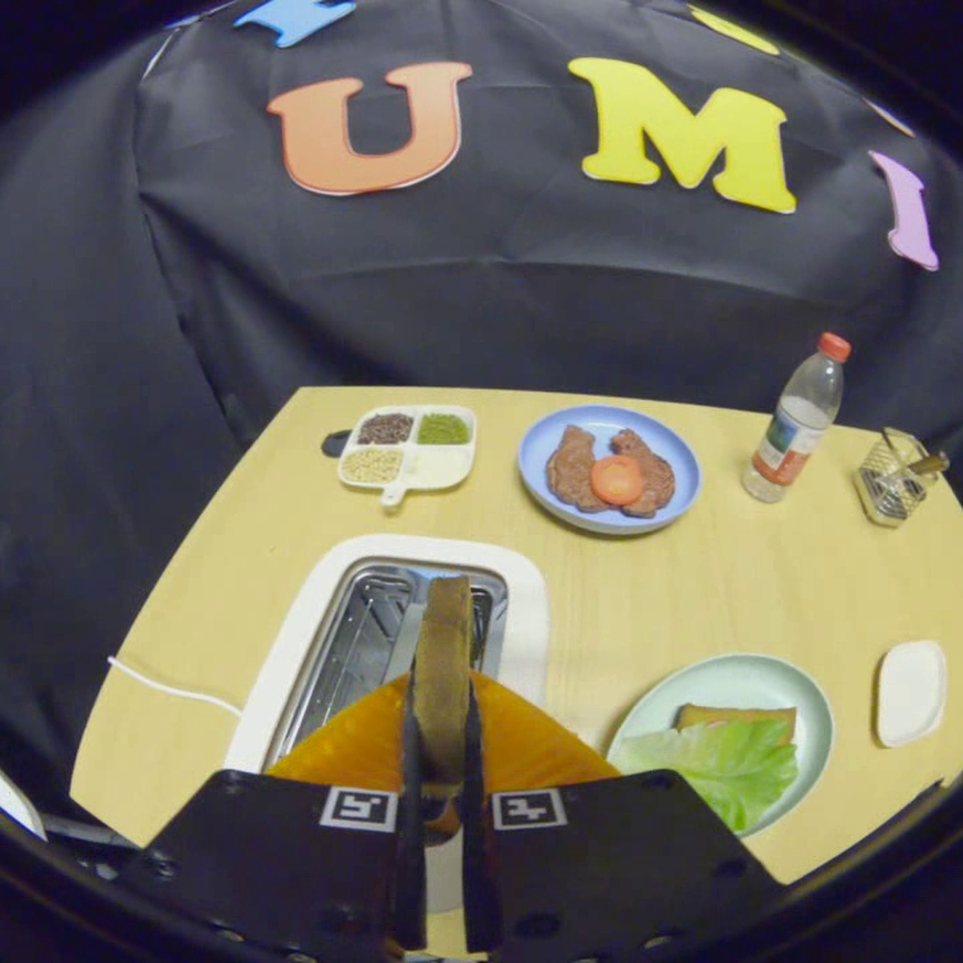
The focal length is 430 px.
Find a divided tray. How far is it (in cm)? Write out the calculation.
Pixel: (451, 467)
Edges: (340, 456), (474, 456)
Size in the image = 474 - 340 = 134 px
Actual size ≈ 15.6 cm
Depth = focal length · actual size / size in the image = 430 · 15.6 / 134 = 50.1 cm
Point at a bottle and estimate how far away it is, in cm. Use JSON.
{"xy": [795, 425], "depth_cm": 33.7}
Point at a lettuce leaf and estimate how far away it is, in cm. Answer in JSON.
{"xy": [718, 767], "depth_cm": 19.2}
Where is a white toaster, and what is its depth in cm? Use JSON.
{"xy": [310, 629], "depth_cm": 18.8}
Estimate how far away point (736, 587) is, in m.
0.34
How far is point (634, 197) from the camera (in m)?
0.44
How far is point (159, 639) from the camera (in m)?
0.33
